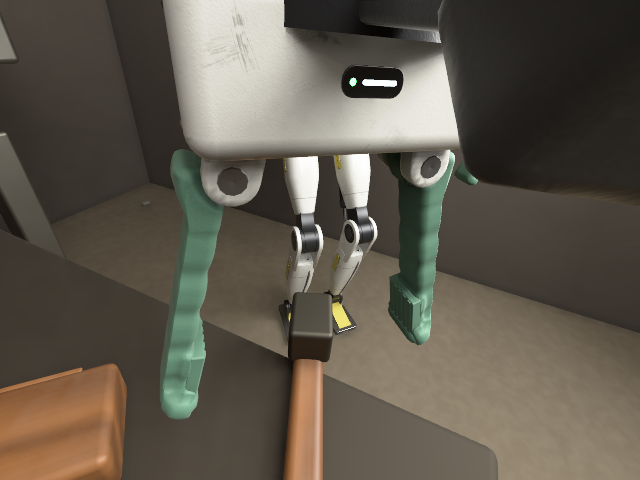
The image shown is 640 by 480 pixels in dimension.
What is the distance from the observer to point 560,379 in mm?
1266

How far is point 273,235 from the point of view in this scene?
1.957 meters

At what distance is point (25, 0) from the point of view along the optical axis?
1.485 metres

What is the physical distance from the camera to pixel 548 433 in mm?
1085

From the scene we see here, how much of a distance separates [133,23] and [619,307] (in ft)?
9.715

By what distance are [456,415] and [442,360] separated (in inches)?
8.82

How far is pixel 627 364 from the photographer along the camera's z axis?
1355 millimetres

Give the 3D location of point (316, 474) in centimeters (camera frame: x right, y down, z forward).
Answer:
(-0.3, 20.3, 27.1)

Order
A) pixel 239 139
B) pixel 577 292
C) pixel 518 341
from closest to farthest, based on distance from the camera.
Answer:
pixel 239 139 → pixel 518 341 → pixel 577 292

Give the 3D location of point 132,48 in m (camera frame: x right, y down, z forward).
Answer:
(-1.126, -1.150, 1.880)

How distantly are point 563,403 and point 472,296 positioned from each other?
0.571 m

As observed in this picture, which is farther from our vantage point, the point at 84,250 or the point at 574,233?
the point at 84,250

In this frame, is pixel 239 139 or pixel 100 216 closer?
pixel 239 139

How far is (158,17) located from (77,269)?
182.7cm

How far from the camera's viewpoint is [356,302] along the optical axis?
5.029ft

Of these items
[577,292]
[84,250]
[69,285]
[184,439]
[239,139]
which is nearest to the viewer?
[239,139]

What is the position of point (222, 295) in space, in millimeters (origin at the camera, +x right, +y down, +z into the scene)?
(-467, 266, 1500)

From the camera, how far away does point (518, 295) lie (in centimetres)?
166.8

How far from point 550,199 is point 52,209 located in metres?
2.642

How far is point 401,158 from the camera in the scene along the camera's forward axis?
4.89 inches

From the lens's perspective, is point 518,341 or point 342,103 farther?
point 518,341

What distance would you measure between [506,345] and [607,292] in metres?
0.586

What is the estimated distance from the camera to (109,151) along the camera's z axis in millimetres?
2063
